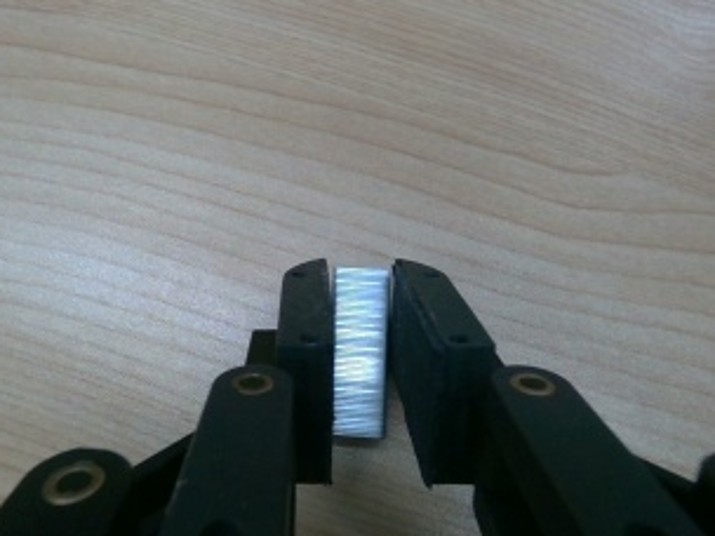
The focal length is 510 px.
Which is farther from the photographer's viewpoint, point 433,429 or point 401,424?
point 401,424

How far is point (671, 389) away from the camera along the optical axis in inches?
4.72

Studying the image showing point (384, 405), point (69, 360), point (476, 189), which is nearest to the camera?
point (384, 405)

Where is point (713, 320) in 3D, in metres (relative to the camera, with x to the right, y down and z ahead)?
(0.083, 0.012, 0.126)

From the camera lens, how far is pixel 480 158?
13.6cm

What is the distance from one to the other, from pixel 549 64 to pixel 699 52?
44 millimetres

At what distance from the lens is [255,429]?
6.0 cm

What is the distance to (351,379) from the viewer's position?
91mm

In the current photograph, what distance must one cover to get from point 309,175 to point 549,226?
0.061 metres

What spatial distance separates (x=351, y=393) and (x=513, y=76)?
0.339ft

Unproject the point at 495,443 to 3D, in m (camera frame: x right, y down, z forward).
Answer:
(0.019, 0.024, 0.071)

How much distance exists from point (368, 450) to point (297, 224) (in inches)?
2.17

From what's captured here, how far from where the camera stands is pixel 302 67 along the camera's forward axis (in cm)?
14.2

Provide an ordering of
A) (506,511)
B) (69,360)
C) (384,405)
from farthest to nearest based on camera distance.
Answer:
(69,360) > (384,405) > (506,511)

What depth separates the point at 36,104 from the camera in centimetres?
13.2

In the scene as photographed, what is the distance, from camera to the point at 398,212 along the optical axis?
0.424 feet

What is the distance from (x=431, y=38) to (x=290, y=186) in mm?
62

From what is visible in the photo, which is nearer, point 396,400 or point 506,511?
point 506,511

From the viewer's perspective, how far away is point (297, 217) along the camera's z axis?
127 mm

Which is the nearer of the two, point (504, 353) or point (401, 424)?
point (401, 424)

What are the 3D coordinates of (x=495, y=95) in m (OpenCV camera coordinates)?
(0.037, -0.047, 0.143)

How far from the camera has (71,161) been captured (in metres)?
0.128
